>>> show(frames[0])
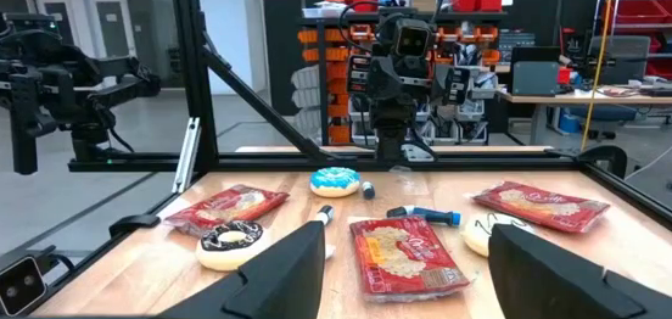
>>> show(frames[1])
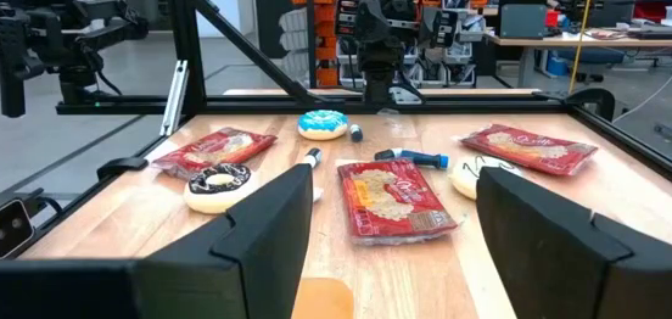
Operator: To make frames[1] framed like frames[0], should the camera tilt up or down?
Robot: Up.
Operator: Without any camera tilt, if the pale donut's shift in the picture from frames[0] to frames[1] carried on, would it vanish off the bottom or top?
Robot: Top.
